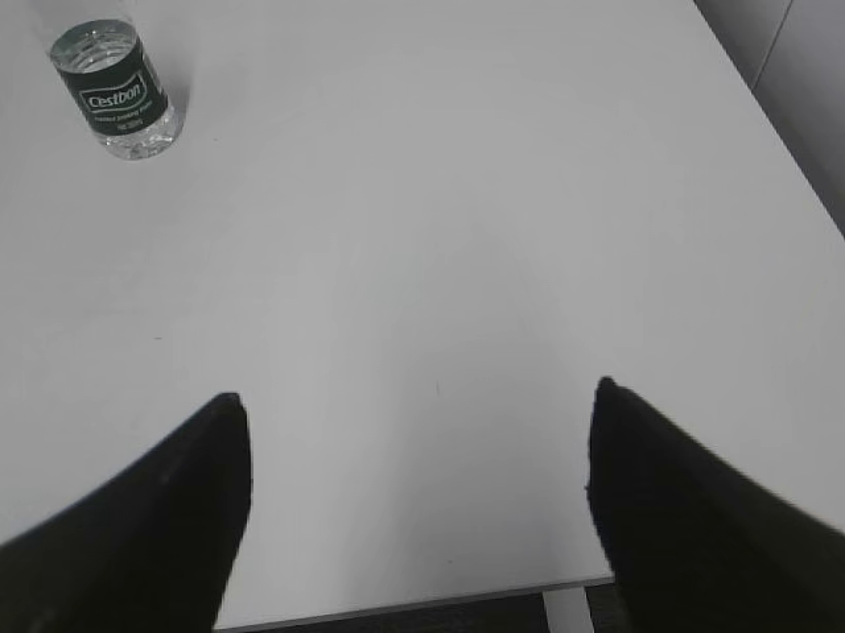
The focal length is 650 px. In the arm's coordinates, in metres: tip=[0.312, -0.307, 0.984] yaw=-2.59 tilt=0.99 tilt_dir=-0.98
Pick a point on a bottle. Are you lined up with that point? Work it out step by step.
Bottle: pixel (116, 90)
Where the gripper would land if it went straight down: (441, 598)
Gap right in the image ≈ -0.208 m
Gap up in the image ≈ 0.316 m
Image right, in the arm's axes = (cos(yaw), sin(yaw)) = (cos(-2.59), sin(-2.59)) = (-0.852, -0.524)
Image up, in the arm's axes = (-sin(yaw), cos(yaw)) = (0.524, -0.852)
Move = gap right × image right + gap up × image up = -0.208 × (-0.852, -0.524) + 0.316 × (0.524, -0.852) = (0.343, -0.160) m
Target = tip + move = (0.312, -0.307) + (0.343, -0.160) = (0.655, -0.467) m
Length of the move = √(0.343² + (-0.160)²) = 0.378 m
Lined up (within 0.02 m)? 0.378 ≥ 0.02, so no
